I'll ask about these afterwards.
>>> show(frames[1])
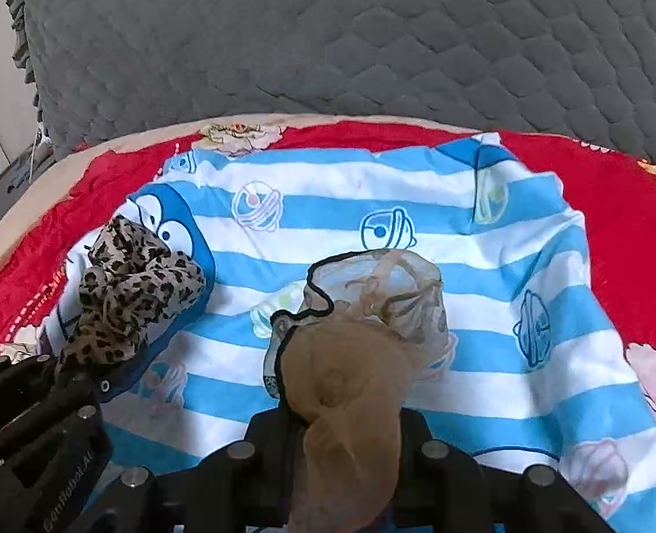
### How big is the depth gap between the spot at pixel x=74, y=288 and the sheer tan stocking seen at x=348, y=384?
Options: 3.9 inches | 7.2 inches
3.9 inches

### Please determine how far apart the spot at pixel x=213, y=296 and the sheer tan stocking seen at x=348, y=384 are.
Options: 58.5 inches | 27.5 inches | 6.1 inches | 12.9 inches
6.1 inches

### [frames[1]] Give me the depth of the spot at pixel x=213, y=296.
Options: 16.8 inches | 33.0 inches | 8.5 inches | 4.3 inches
8.5 inches

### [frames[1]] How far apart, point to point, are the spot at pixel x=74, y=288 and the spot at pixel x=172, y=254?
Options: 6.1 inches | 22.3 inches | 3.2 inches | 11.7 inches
3.2 inches

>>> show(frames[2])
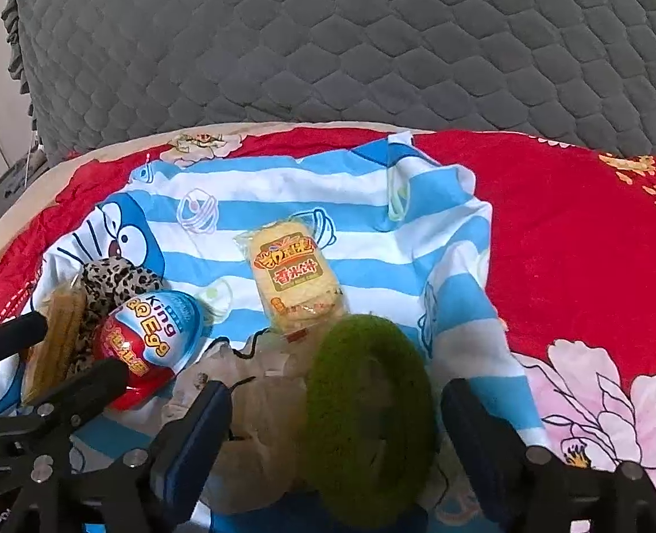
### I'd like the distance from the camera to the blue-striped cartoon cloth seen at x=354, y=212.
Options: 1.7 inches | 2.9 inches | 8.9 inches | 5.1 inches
8.9 inches

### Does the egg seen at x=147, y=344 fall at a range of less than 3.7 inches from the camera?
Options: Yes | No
No

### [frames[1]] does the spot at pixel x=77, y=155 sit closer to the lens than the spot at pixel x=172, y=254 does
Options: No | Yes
No

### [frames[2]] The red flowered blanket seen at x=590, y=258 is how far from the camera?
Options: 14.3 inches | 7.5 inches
7.5 inches

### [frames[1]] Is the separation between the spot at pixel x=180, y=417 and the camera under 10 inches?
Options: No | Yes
Yes

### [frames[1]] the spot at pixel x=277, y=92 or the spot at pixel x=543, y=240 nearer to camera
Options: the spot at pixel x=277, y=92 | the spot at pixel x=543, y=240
the spot at pixel x=543, y=240

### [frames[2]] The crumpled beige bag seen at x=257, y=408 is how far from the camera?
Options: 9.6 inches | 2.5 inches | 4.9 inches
4.9 inches

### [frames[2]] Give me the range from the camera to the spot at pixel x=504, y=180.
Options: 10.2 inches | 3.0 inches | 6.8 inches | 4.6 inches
10.2 inches

